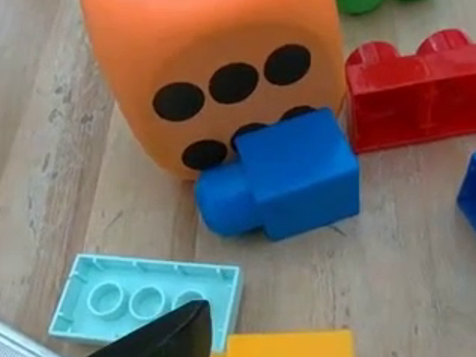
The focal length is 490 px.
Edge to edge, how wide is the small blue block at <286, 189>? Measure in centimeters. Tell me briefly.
4.2 cm
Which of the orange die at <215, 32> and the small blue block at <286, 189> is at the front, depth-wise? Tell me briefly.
The orange die, by the look of it.
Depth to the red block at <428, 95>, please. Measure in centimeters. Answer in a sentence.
It's about 19.0 cm away.
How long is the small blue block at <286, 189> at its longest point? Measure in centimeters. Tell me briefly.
5.9 cm.
